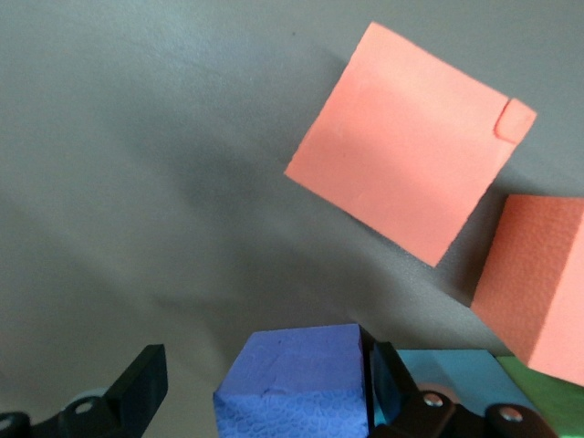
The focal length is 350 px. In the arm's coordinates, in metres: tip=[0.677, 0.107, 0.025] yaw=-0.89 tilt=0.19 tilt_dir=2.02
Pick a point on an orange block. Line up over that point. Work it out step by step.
Orange block: at (411, 139)
Going straight down, the gripper lands at: (270, 348)
Error right in the picture ≈ 0.057 m
Error up in the picture ≈ 0.089 m
Picture right, in the arm's axes = (cos(yaw), sin(yaw)) = (cos(-0.89), sin(-0.89)) = (0.629, -0.777)
Picture up, in the arm's axes = (-sin(yaw), cos(yaw)) = (0.777, 0.629)
Move = error right × picture right + error up × picture up = 0.057 × (0.629, -0.777) + 0.089 × (0.777, 0.629) = (0.105, 0.012) m
New position = tip + move = (0.677, 0.107) + (0.105, 0.012) = (0.782, 0.119) m
Distance to move = √(0.105² + 0.012²) = 0.106 m
Lined up to begin with (within 0.02 m)? 0.106 ≥ 0.02, so no
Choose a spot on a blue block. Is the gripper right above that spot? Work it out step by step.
Blue block: at (293, 383)
Going straight down, the gripper lands at: (270, 348)
Error right in the picture ≈ 0.015 m
Error up in the picture ≈ -0.003 m
Picture right, in the arm's axes = (cos(yaw), sin(yaw)) = (cos(-0.89), sin(-0.89)) = (0.629, -0.777)
Picture up, in the arm's axes = (-sin(yaw), cos(yaw)) = (0.777, 0.629)
Move = error right × picture right + error up × picture up = 0.015 × (0.629, -0.777) + (-0.003) × (0.777, 0.629) = (0.007, -0.014) m
New position = tip + move = (0.677, 0.107) + (0.007, -0.014) = (0.684, 0.093) m
Distance to move = √(0.007² + (-0.014)²) = 0.016 m
Lined up (within 0.02 m)? 0.016 < 0.02, so yes
